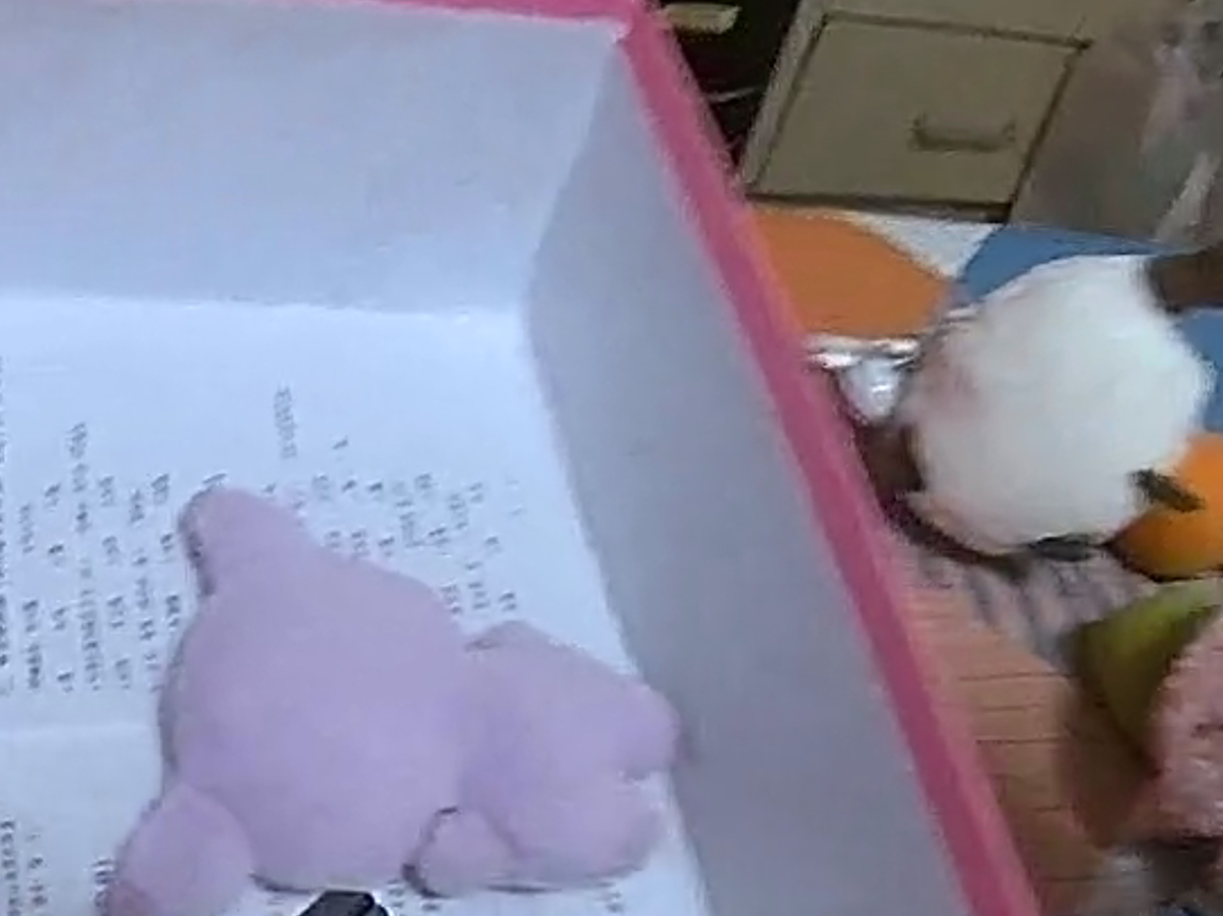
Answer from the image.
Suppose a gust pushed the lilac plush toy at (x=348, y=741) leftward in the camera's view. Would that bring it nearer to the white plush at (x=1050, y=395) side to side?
No.
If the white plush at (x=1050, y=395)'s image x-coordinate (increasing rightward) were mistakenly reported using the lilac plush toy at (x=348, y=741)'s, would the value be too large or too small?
Too small.
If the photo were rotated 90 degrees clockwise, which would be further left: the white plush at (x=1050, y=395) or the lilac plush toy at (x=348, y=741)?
The lilac plush toy.
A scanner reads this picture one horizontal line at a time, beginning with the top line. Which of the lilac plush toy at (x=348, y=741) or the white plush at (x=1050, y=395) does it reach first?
The white plush.
